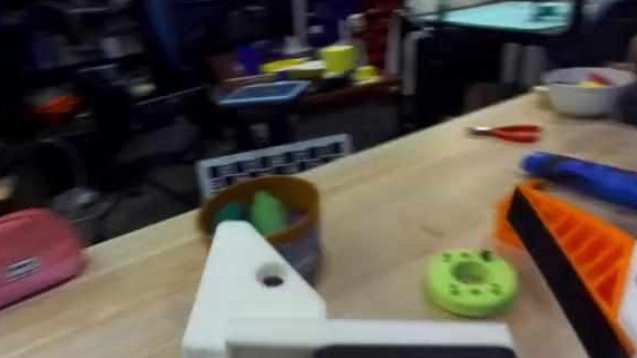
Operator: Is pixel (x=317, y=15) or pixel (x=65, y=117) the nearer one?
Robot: pixel (x=65, y=117)
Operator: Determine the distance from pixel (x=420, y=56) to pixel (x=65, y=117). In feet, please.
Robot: 9.6
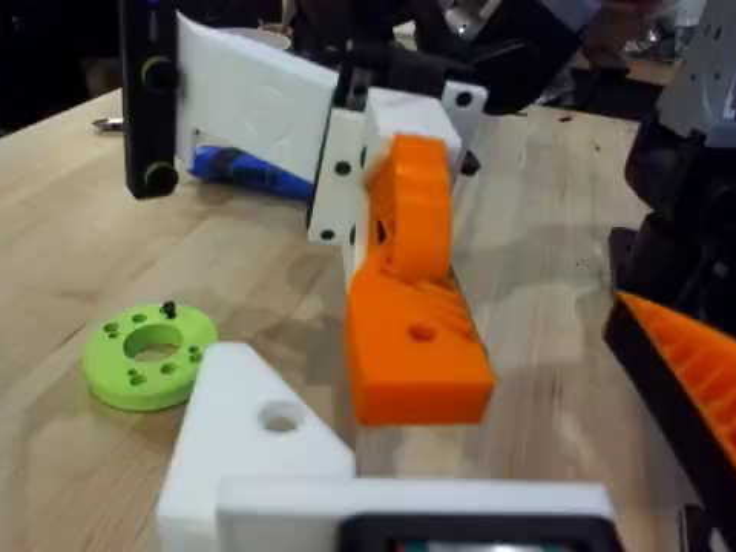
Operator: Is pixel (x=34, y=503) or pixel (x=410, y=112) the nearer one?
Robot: pixel (x=410, y=112)
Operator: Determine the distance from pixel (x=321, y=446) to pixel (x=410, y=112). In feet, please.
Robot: 0.5
